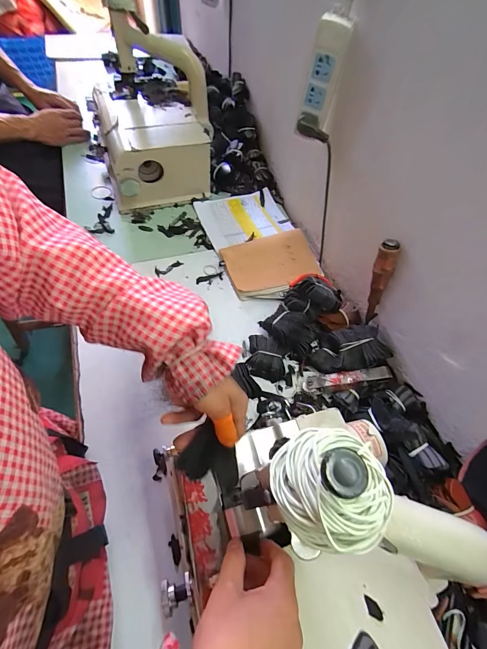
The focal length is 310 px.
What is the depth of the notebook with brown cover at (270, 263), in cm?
69.7
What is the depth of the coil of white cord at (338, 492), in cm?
18.3
